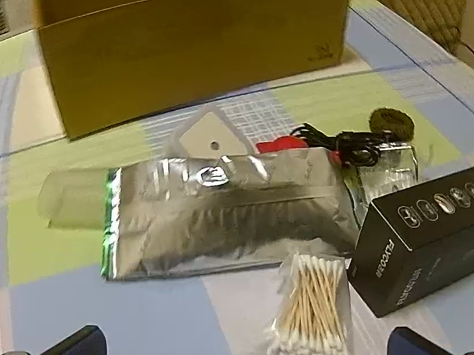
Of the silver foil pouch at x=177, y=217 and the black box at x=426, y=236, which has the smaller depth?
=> The black box.
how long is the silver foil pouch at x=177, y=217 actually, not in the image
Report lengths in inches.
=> 7.2 inches.
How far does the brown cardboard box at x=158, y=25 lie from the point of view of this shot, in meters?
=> 0.353 meters.
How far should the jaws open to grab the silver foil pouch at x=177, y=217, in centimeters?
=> 8.0 centimeters.
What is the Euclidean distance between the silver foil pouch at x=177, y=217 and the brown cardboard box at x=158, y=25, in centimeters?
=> 18.9 centimeters.
